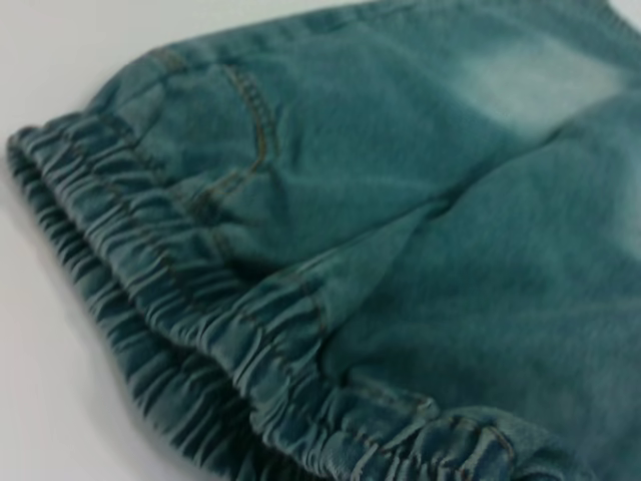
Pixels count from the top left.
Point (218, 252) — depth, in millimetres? 233 millimetres
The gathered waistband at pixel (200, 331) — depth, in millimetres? 204 millimetres
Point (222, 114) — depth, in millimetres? 278 millimetres
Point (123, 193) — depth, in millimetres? 232 millimetres
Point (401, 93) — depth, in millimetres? 335 millimetres
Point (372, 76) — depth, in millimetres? 335 millimetres
